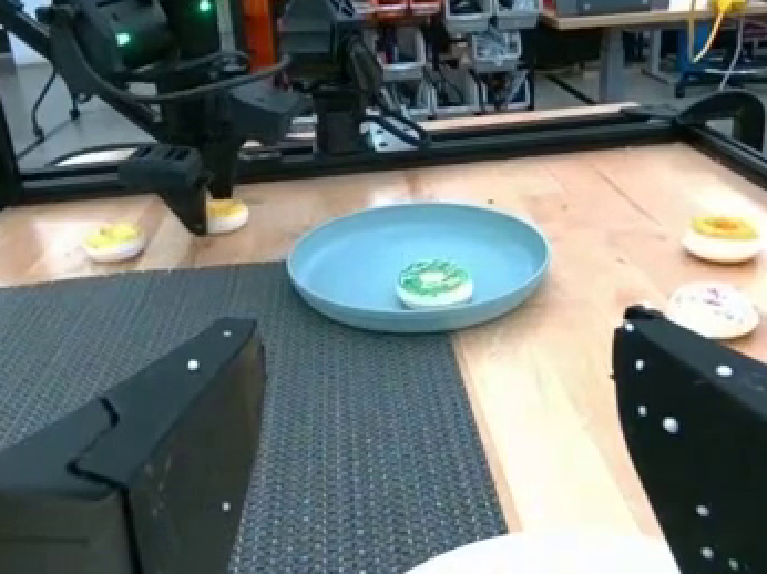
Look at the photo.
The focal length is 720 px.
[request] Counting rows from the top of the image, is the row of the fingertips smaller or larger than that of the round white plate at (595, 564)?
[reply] The row number is smaller for the fingertips.
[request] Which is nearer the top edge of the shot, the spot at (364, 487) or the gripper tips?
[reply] The gripper tips are nearer the top of the shot than the spot at (364, 487).
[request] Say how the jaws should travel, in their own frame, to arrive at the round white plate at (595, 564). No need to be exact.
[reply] 3 inches right, 6 inches down and 4 inches forward, relative to the hand.
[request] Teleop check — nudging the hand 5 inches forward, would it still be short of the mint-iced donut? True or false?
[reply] true
